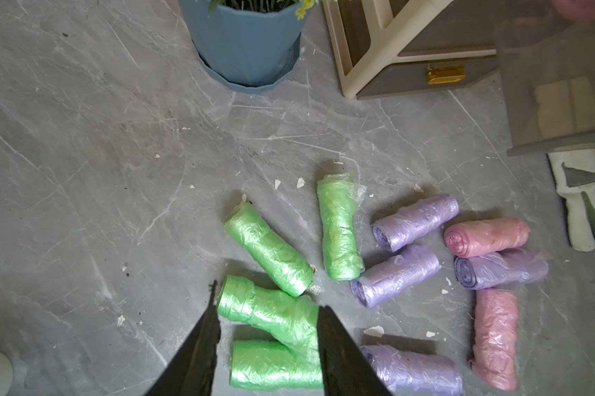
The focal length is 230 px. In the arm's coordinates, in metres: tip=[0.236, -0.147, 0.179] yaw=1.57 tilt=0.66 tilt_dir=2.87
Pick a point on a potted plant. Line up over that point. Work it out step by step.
Potted plant: at (246, 21)
Going straight down, the gripper lands at: (234, 261)
Error right in the image ≈ -0.003 m
Error up in the image ≈ 0.175 m
Image right, in the arm's axes = (cos(yaw), sin(yaw)) = (cos(1.57), sin(1.57)) = (0.001, 1.000)
Image up, in the arm's axes = (-sin(yaw), cos(yaw)) = (-1.000, 0.001)
Move = error right · image right + error up · image up = -0.003 · (0.001, 1.000) + 0.175 · (-1.000, 0.001) = (-0.175, -0.003) m
Goal = tip + move = (0.236, -0.147) + (-0.175, -0.003) = (0.061, -0.150) m
Distance to move = √((-0.175)² + (-0.003)²) = 0.175 m
Lined up before moving (within 0.02 m)? 0.175 ≥ 0.02, so no
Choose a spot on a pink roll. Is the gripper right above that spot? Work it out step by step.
Pink roll: at (473, 239)
Going straight down, the gripper lands at: (234, 261)
Error right in the image ≈ 0.283 m
Error up in the image ≈ 0.020 m
Image right, in the arm's axes = (cos(yaw), sin(yaw)) = (cos(1.57), sin(1.57)) = (0.001, 1.000)
Image up, in the arm's axes = (-sin(yaw), cos(yaw)) = (-1.000, 0.001)
Move = error right · image right + error up · image up = 0.283 · (0.001, 1.000) + 0.020 · (-1.000, 0.001) = (-0.020, 0.283) m
Goal = tip + move = (0.236, -0.147) + (-0.020, 0.283) = (0.216, 0.136) m
Distance to move = √((-0.020)² + 0.283²) = 0.284 m
Lined up (within 0.02 m)? 0.284 ≥ 0.02, so no
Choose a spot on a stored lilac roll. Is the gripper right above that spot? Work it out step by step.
Stored lilac roll: at (415, 220)
Going straight down, the gripper lands at: (234, 261)
Error right in the image ≈ 0.205 m
Error up in the image ≈ 0.042 m
Image right, in the arm's axes = (cos(yaw), sin(yaw)) = (cos(1.57), sin(1.57)) = (0.001, 1.000)
Image up, in the arm's axes = (-sin(yaw), cos(yaw)) = (-1.000, 0.001)
Move = error right · image right + error up · image up = 0.205 · (0.001, 1.000) + 0.042 · (-1.000, 0.001) = (-0.042, 0.205) m
Goal = tip + move = (0.236, -0.147) + (-0.042, 0.205) = (0.194, 0.058) m
Distance to move = √((-0.042)² + 0.205²) = 0.209 m
Lined up (within 0.02 m)? 0.209 ≥ 0.02, so no
